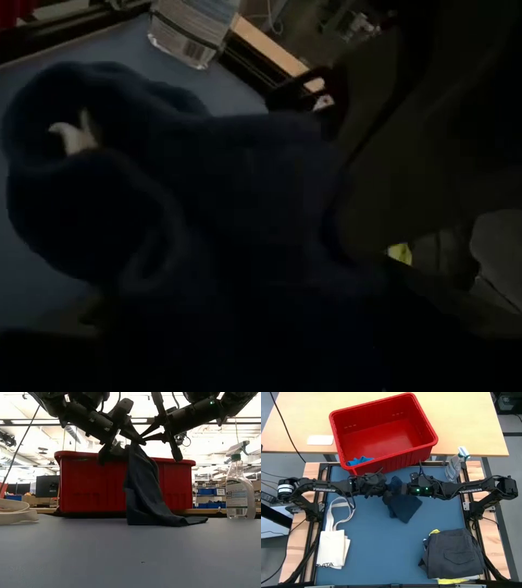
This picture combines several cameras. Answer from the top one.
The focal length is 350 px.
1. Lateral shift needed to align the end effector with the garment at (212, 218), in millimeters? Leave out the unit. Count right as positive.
-16
